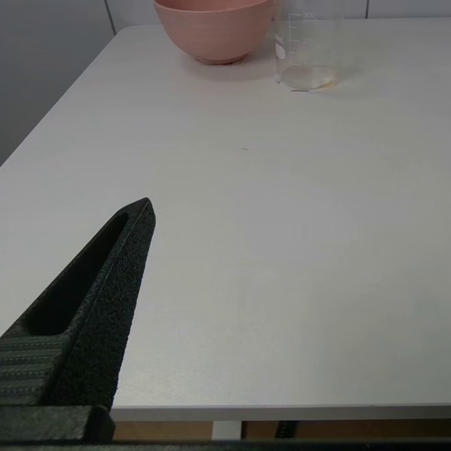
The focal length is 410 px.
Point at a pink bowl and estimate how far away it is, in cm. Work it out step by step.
Location: (215, 29)
Opposite edges: (166, 32), (266, 32)
Apparent size = 266 - 166 = 100 px
Actual size ≈ 11.8 cm
Distance = focal length · actual size / apparent size = 410 · 11.8 / 100 = 48.4 cm
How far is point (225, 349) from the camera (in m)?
0.23
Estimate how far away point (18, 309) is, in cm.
25.9
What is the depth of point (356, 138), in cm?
38.1
